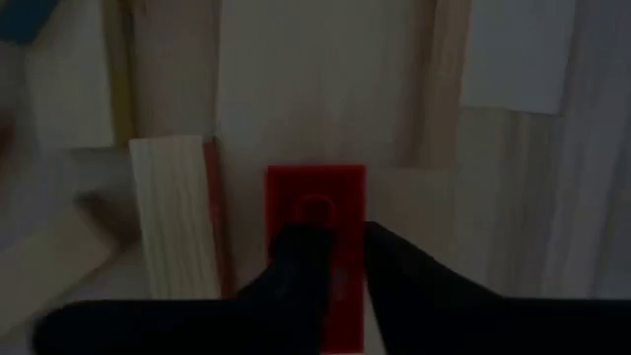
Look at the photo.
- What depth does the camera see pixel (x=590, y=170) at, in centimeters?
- about 12.6 cm
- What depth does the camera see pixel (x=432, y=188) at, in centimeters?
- about 12.2 cm
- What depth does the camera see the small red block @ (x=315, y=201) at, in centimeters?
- about 9.8 cm
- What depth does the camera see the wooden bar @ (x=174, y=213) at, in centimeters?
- about 10.4 cm
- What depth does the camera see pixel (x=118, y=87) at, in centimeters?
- about 10.8 cm
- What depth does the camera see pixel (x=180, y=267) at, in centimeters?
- about 10.7 cm
